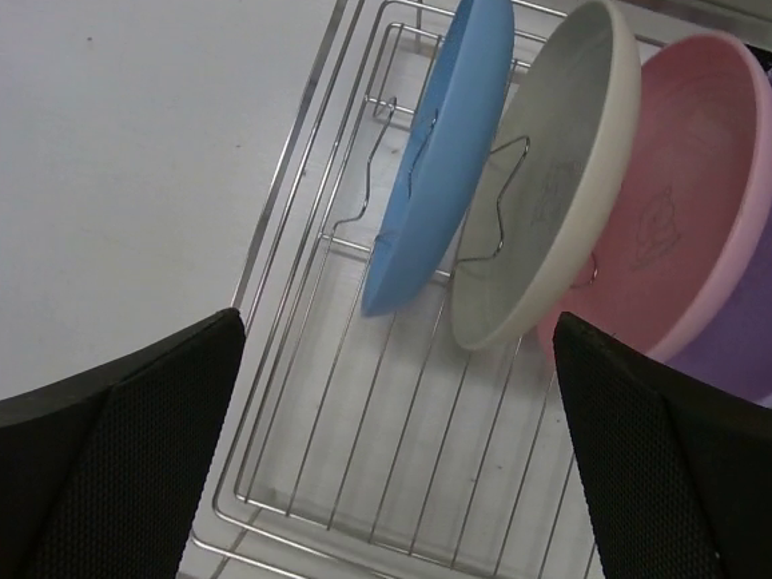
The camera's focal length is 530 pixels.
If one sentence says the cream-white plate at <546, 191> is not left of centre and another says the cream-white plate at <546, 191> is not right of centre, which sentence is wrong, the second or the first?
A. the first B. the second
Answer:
B. the second
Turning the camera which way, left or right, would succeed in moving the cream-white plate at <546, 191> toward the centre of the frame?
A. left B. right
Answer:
B. right
